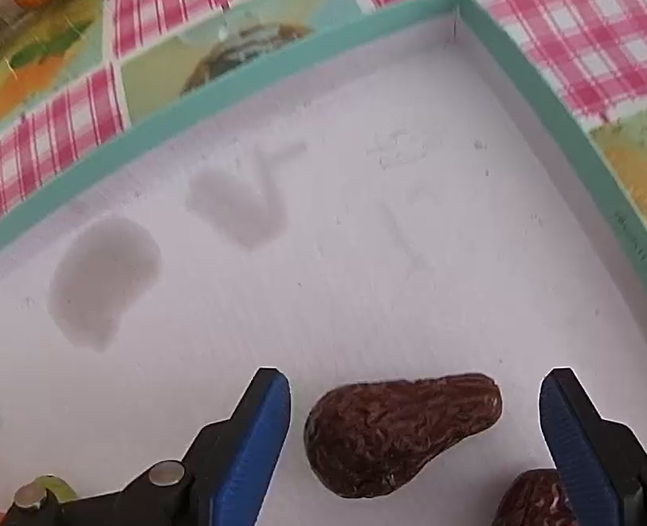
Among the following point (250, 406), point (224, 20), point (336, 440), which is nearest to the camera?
point (250, 406)

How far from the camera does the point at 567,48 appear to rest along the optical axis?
0.563ft

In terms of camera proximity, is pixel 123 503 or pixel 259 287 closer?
pixel 123 503

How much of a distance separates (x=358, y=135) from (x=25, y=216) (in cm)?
14.1

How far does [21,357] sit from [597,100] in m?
0.266

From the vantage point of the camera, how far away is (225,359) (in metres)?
0.165

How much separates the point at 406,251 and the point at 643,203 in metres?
0.090

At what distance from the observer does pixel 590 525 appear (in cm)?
7.0

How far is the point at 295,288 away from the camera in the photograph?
16.6 centimetres

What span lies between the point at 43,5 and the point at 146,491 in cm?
32.2

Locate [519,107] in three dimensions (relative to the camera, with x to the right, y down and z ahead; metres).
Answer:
(0.068, -0.056, 0.157)

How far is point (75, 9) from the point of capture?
0.243 metres

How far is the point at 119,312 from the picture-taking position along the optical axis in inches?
7.05

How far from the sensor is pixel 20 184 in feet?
0.699

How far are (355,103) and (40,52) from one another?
0.204m

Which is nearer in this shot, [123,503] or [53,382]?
[123,503]

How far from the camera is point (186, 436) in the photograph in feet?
0.525

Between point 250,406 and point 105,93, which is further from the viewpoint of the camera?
point 105,93

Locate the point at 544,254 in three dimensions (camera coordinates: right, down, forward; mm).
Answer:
(73, -3, 151)

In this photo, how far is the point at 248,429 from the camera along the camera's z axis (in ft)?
0.307

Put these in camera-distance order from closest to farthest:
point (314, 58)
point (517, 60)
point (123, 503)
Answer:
point (123, 503) < point (517, 60) < point (314, 58)

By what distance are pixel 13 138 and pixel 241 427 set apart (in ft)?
0.721

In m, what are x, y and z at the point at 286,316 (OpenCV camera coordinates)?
(-0.013, 0.018, 0.164)
